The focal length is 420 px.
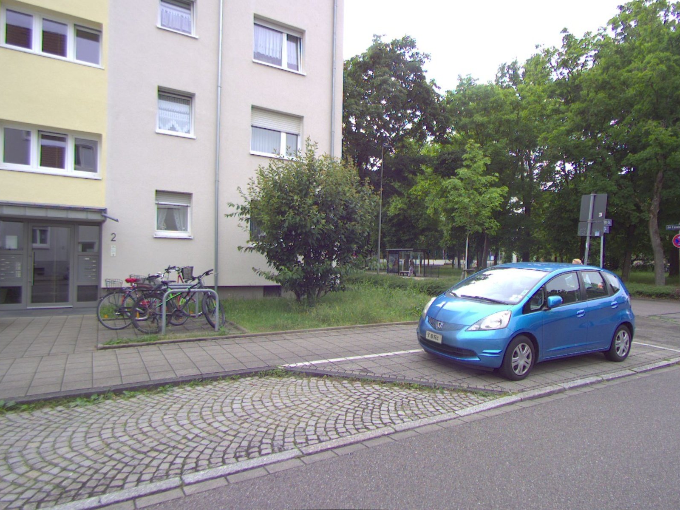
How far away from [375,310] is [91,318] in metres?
6.05

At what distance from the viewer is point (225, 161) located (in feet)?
40.8

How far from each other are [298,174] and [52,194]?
614 centimetres

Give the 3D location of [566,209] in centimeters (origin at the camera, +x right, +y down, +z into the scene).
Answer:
(1420, -271, 2607)

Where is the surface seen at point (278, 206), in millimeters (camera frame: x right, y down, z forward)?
(-1391, -1057, 9530)

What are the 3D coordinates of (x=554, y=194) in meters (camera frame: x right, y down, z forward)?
(14.33, -3.91, 27.85)

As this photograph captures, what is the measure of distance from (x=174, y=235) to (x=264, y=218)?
3.65m

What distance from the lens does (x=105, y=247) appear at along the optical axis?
1089 cm

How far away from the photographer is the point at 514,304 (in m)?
5.63

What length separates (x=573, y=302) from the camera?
20.2ft

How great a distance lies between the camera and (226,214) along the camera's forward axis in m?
12.4

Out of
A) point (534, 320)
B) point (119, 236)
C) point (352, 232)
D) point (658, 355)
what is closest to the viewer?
point (534, 320)

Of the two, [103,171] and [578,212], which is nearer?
[578,212]

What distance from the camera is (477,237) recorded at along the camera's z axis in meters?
37.1

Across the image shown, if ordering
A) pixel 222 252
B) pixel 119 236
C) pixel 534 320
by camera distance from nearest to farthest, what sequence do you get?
pixel 534 320 → pixel 119 236 → pixel 222 252

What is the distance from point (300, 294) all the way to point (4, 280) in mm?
7256

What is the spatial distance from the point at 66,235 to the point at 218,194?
3.95m

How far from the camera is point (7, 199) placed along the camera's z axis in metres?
9.89

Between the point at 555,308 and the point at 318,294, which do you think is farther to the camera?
the point at 318,294

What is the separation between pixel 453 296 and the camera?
6.21 m

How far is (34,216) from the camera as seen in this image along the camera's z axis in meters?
10.4

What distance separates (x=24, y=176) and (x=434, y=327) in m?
10.2

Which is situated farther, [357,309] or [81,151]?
[81,151]
